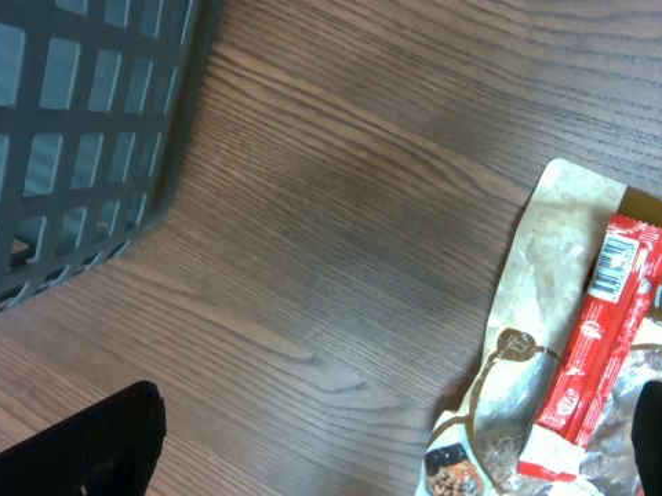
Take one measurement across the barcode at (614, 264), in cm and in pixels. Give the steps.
Physical span: about 3.2 cm
Opposite edges: (603, 299), (623, 237)
Span in the image = sqrt((623 - 603)^2 + (299 - 237)^2) = 65 px
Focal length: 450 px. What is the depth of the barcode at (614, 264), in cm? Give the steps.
Depth = focal length * physical span / span in the image = 450 * 3.2 / 65 = 22.2 cm
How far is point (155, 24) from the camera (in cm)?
20.7
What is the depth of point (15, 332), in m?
0.36
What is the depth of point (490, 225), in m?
0.27
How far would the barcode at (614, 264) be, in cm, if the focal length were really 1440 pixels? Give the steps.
Depth = focal length * physical span / span in the image = 1440 * 3.2 / 65 = 70.9 cm
